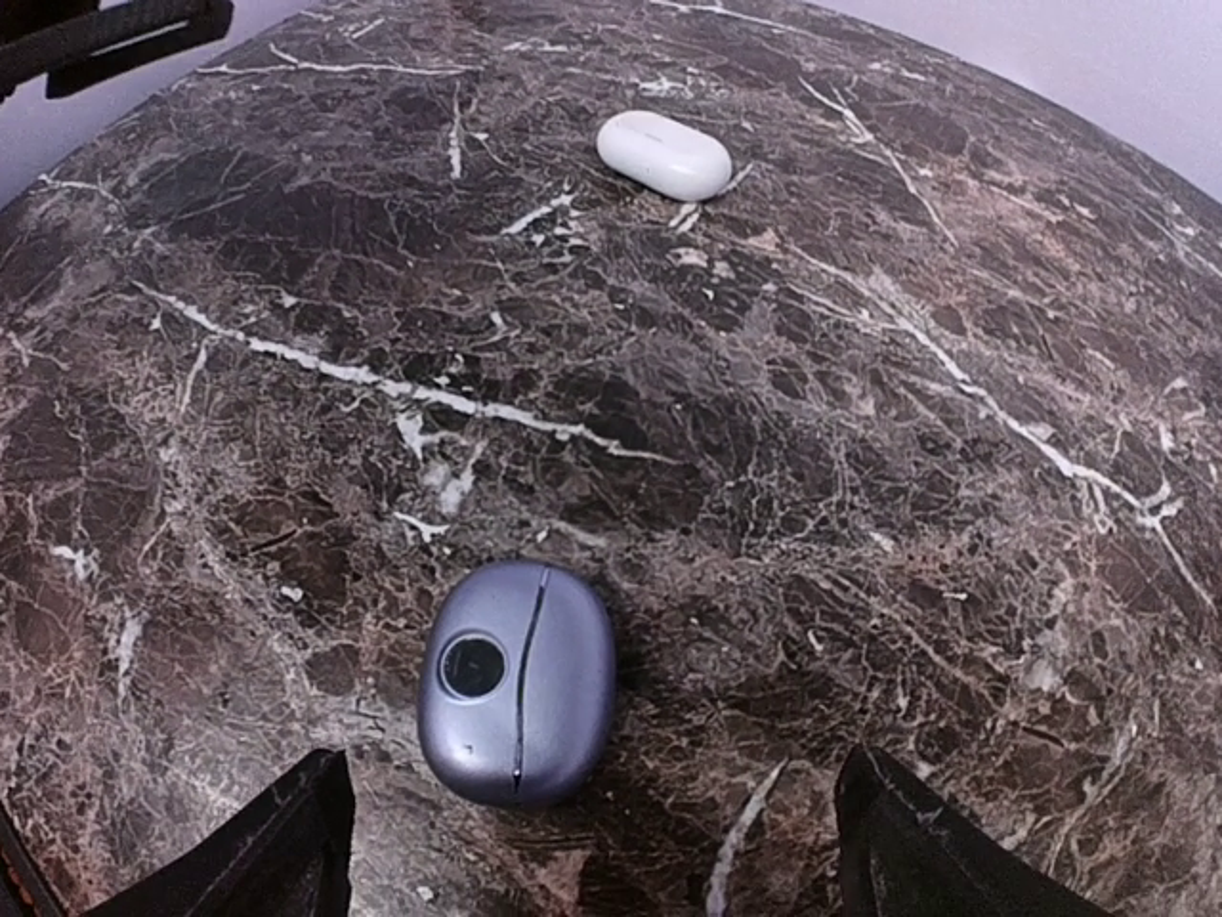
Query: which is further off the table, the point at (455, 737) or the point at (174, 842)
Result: The point at (455, 737)
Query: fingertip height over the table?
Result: ~6.8 centimetres
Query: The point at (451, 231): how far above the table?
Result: ~0.0 centimetres
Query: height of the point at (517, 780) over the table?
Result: ~2.6 centimetres
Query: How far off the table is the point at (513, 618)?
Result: ~2.8 centimetres
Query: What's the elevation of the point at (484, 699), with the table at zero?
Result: ~2.8 centimetres
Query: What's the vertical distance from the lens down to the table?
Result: ~17.5 centimetres
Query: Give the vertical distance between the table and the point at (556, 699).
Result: ~2.7 centimetres
